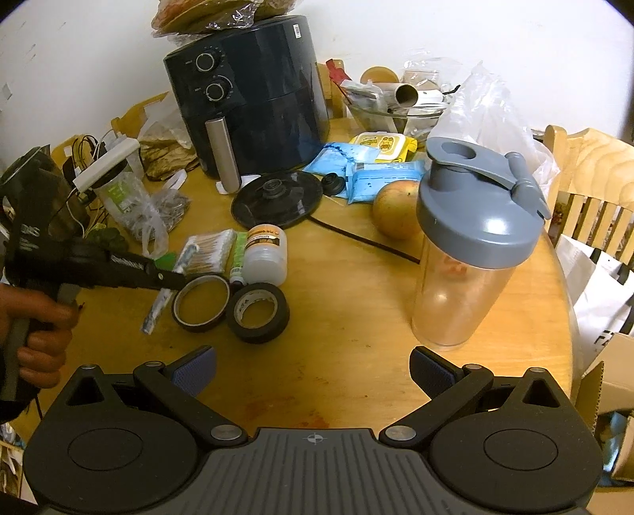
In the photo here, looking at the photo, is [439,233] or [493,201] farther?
[439,233]

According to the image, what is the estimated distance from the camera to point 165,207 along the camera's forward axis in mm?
480

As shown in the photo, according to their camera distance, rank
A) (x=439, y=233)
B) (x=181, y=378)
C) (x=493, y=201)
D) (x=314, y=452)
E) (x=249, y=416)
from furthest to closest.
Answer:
(x=249, y=416) → (x=439, y=233) → (x=493, y=201) → (x=181, y=378) → (x=314, y=452)

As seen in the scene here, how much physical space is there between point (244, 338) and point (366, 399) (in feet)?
0.460

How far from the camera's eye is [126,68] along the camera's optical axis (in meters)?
0.643

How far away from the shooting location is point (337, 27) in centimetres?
51.5

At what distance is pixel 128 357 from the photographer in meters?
0.328

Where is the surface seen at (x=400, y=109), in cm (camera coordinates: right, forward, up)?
(13.4, 39.8, 26.0)

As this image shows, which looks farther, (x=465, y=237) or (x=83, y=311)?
(x=83, y=311)

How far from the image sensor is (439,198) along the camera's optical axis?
158 mm

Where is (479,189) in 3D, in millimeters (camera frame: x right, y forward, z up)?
(92, 142, 49)

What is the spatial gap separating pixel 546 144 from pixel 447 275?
0.332 m

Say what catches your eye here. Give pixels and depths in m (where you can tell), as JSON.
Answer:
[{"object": "black air fryer", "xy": [254, 103], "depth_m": 0.400}, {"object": "wooden chair", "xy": [587, 178]}, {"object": "apple", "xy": [396, 212], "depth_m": 0.334}, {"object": "strip", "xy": [157, 307]}, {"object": "grey lid", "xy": [472, 246], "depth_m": 0.145}]

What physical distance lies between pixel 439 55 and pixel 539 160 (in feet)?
1.409

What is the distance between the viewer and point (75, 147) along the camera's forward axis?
851mm

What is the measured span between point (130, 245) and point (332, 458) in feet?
1.824

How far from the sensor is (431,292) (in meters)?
0.219

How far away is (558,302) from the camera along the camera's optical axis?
271mm
